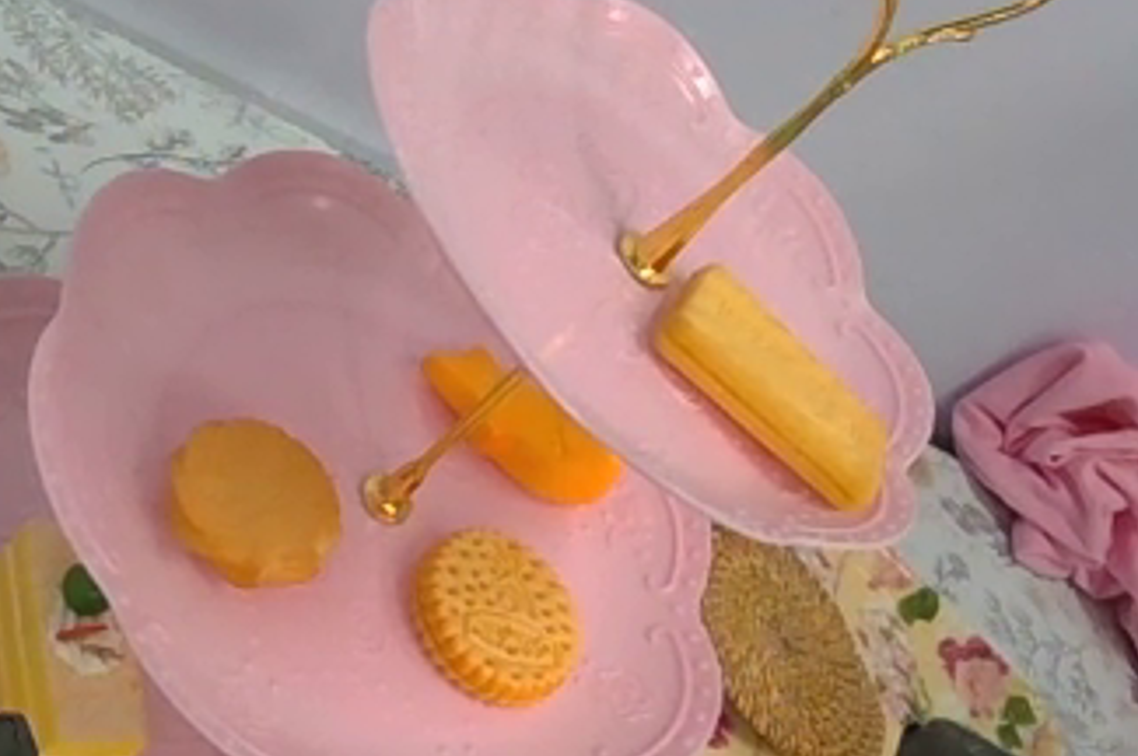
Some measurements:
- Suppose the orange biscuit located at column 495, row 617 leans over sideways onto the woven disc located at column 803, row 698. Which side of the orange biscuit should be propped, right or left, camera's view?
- right
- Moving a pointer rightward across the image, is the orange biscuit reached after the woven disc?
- no
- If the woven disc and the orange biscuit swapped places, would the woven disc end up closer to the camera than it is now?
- yes
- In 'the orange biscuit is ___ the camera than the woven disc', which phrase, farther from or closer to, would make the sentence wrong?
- farther from
